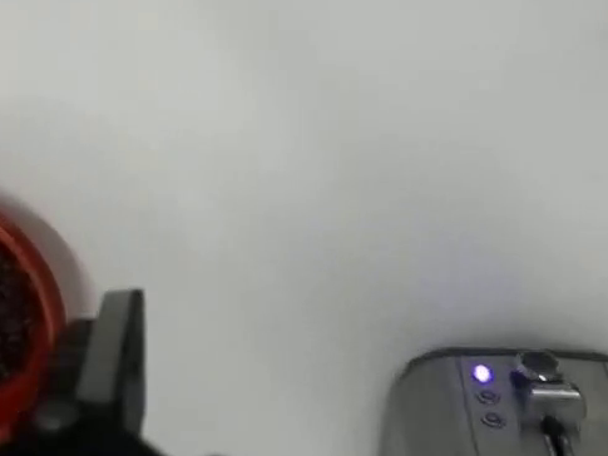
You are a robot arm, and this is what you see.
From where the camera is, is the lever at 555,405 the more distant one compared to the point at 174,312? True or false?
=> False.
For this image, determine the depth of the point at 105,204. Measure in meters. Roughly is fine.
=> 0.54
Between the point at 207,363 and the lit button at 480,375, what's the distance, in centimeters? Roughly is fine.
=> 17
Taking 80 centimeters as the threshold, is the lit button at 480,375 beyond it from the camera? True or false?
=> False.
